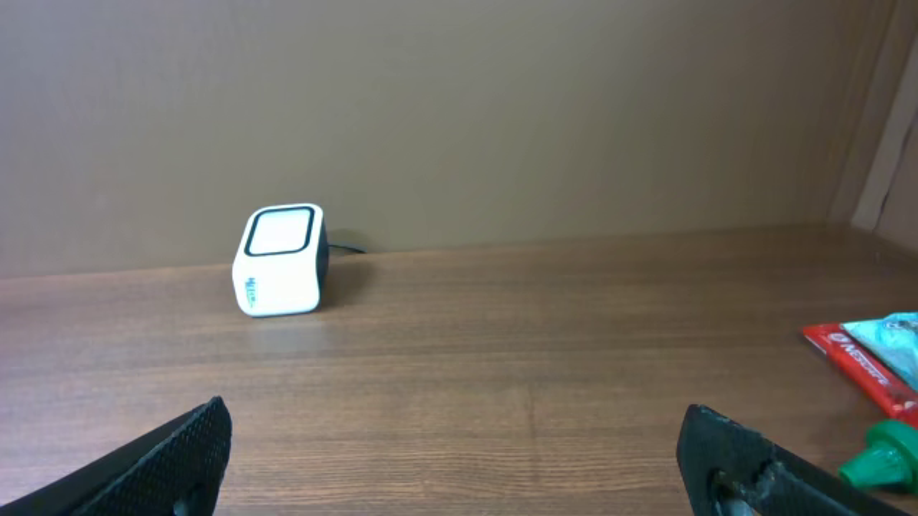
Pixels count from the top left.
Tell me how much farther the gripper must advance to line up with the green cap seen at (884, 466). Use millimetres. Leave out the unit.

125

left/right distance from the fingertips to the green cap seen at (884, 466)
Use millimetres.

251 to the right

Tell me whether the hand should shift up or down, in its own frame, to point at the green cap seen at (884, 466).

down

